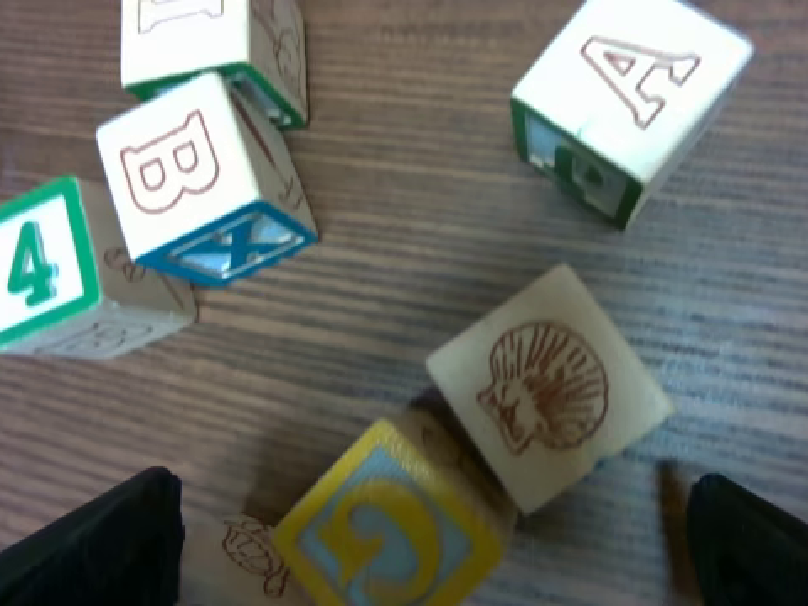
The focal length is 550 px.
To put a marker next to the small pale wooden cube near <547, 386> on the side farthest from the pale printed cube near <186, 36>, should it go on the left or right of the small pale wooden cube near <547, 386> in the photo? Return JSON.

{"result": "right"}

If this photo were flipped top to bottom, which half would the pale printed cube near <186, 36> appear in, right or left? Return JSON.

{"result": "left"}

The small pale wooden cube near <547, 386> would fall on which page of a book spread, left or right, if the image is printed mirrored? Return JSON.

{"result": "left"}

